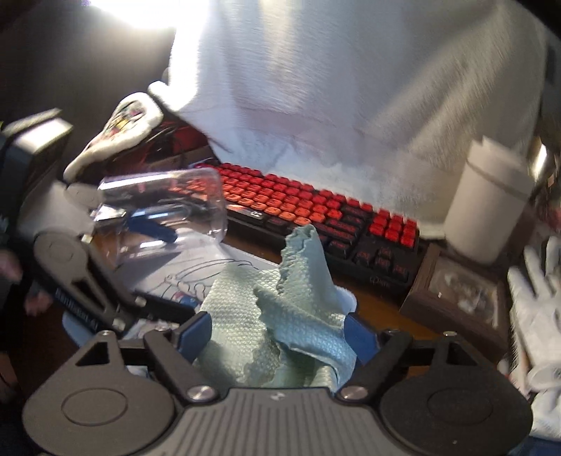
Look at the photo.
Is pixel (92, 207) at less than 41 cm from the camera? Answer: Yep.
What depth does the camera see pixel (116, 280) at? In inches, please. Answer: Roughly 5.5 in from the viewpoint.
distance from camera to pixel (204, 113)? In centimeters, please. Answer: Depth: 34.3 cm.
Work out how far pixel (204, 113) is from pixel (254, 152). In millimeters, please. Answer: Roughly 106 mm in a straight line.
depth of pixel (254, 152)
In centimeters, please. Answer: Depth: 40.4 cm.
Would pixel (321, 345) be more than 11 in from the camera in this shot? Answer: Nope.
